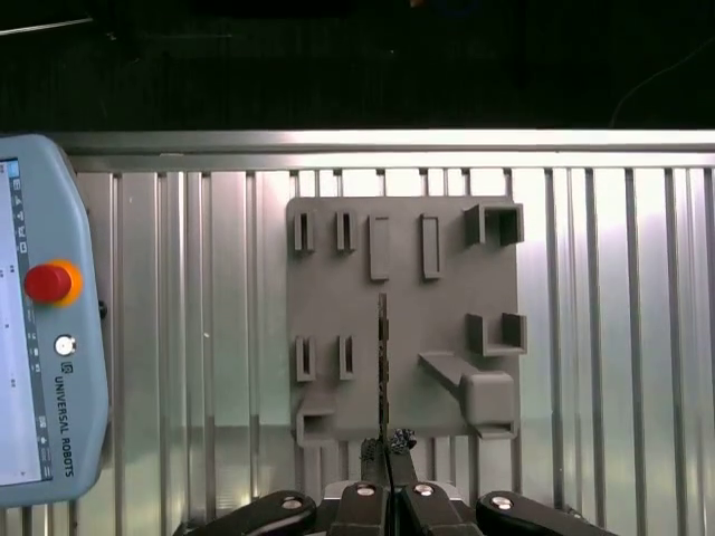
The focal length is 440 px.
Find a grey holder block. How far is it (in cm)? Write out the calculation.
Location: (499, 337)
Endpoints: (467, 335), (526, 334)
Size in the image = sqrt((526 - 467)**2 + (335 - 334)**2) = 59 px
True size ~ 4.9 cm
Distance from the camera = focal length * true size / size in the image = 440 * 4.9 / 59 = 36.5 cm
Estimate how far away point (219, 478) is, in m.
0.393
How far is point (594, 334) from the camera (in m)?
0.413
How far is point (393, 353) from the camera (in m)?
0.396
